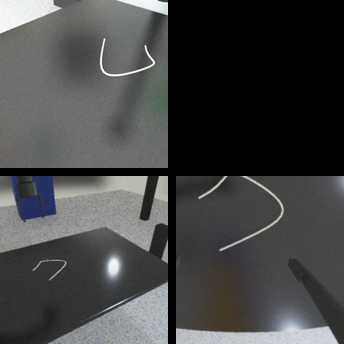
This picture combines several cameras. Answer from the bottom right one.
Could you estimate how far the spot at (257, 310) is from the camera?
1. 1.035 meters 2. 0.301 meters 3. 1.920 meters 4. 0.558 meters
4. 0.558 meters

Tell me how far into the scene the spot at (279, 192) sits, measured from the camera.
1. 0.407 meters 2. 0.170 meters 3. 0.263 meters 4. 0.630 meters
1. 0.407 meters

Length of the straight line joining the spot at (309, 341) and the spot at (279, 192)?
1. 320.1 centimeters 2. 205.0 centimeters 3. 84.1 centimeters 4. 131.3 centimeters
2. 205.0 centimeters

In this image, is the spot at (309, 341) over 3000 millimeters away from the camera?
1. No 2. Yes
1. No

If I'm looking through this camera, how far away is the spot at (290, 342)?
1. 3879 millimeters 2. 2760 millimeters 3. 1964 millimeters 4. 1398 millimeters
3. 1964 millimeters

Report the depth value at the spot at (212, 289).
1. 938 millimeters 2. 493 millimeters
2. 493 millimeters

